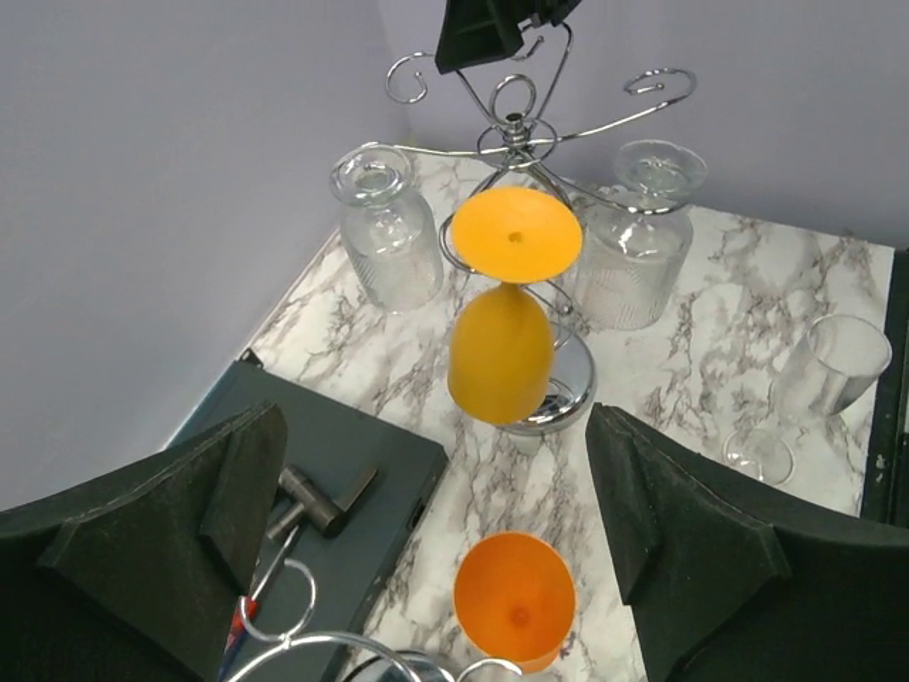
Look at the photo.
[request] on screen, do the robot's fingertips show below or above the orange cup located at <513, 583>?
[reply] Above.
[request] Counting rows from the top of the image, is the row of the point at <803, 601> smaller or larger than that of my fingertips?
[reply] Larger.
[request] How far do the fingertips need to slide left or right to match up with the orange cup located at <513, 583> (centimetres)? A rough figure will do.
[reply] 5cm to the right.
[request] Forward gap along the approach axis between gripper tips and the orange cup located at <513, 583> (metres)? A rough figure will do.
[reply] 0.06m.
